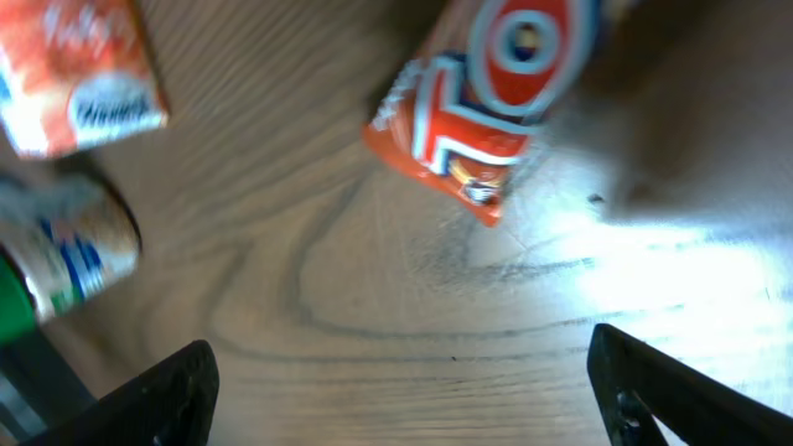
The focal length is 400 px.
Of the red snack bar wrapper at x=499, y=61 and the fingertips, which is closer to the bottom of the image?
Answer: the fingertips
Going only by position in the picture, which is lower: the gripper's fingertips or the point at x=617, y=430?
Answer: the point at x=617, y=430
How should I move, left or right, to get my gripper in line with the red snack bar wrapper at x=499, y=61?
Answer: right
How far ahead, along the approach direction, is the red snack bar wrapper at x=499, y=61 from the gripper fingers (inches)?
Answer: 1.0 inches
